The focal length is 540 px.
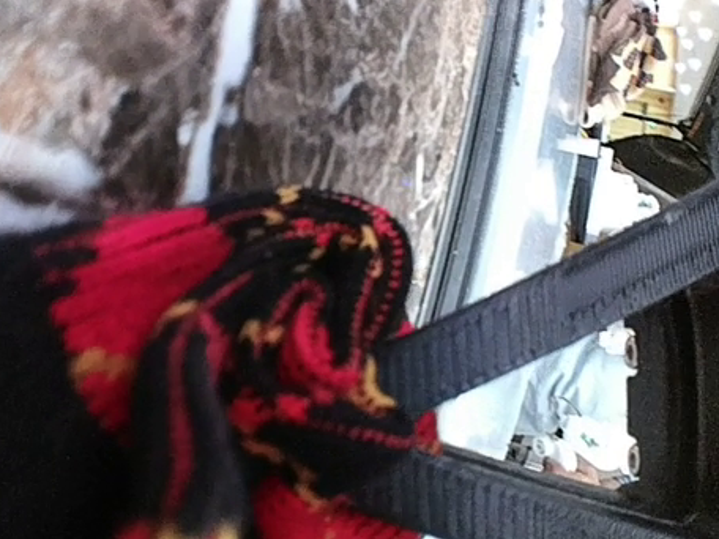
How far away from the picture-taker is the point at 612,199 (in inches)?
32.36

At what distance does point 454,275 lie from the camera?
170 millimetres

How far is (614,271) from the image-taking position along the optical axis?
6.3cm

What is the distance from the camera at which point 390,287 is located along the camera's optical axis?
6.9 cm

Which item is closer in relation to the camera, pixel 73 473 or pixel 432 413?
pixel 73 473

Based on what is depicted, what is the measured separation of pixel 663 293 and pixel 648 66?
1.959 feet

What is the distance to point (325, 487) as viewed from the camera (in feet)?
0.20

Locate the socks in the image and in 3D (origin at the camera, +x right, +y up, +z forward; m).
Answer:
(251, 375), at (-0.012, -0.012, 0.058)

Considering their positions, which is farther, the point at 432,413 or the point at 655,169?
the point at 655,169

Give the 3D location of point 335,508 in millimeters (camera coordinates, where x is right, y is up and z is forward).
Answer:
(-3, -29, 62)

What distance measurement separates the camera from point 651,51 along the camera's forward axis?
0.51 metres

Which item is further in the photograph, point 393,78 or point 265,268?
point 393,78

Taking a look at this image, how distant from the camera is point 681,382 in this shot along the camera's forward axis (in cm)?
7.0

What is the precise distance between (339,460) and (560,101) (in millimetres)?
337

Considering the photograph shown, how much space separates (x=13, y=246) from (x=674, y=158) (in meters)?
2.53

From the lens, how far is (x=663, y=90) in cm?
340.2

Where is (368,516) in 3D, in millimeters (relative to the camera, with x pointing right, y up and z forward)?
(1, -31, 64)

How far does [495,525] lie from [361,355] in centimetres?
2.8
